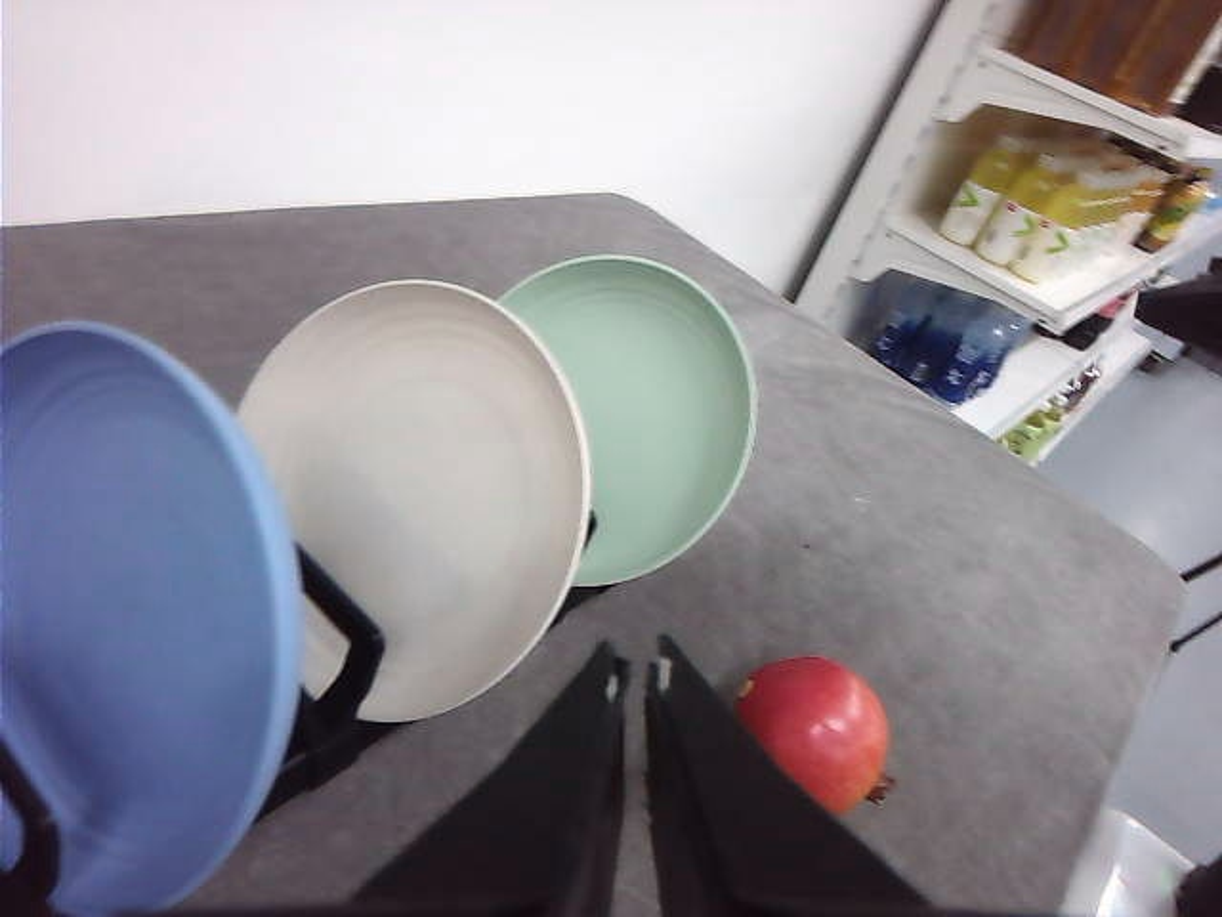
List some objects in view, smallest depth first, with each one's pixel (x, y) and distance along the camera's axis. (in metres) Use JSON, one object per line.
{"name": "blue plate", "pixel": [149, 639], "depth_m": 0.323}
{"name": "white plate", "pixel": [426, 449], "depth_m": 0.430}
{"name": "red pomegranate", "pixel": [820, 721], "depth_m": 0.433}
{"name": "green plate", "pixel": [661, 379], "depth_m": 0.535}
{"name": "yellow juice bottle", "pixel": [1005, 159], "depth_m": 1.415}
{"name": "yellow juice bottle", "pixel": [1014, 220], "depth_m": 1.416}
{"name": "yellow juice bottle", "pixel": [1051, 251], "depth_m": 1.424}
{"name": "white shelf", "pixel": [907, 241], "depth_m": 1.464}

